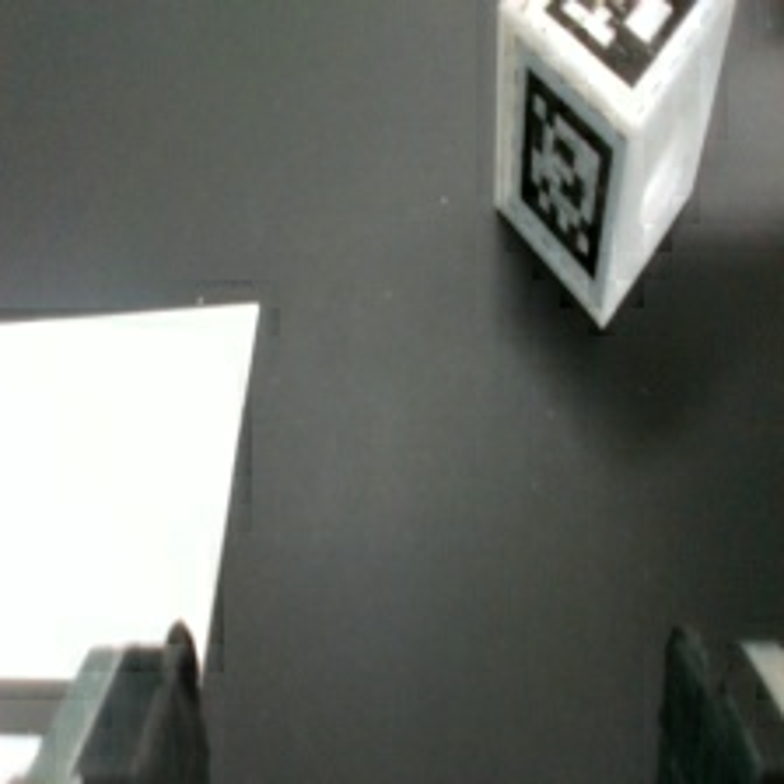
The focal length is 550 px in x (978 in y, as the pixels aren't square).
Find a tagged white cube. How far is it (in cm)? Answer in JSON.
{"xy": [607, 106], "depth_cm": 9.6}
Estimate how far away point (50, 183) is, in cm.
15.9
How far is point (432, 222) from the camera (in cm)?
13.3
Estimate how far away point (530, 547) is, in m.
0.103
